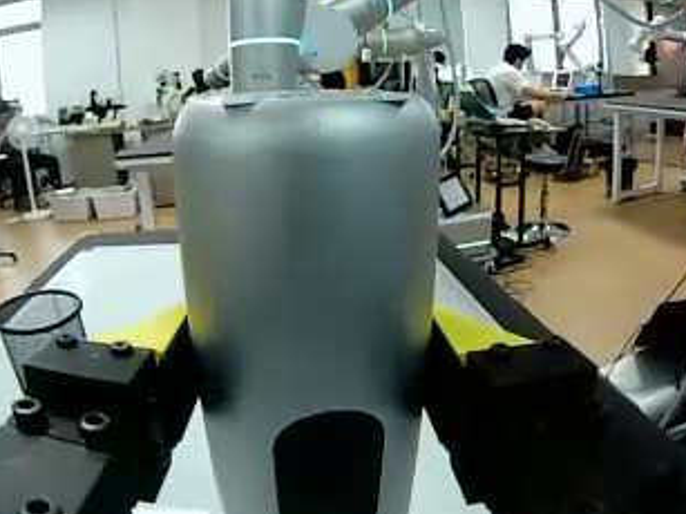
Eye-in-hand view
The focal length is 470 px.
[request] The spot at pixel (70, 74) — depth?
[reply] 4691 millimetres
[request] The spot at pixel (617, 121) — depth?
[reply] 2913 millimetres
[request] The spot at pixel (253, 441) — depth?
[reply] 96 millimetres
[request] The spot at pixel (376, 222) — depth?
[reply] 83 millimetres
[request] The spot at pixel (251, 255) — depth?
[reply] 83 millimetres
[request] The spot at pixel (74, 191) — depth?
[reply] 3727 millimetres
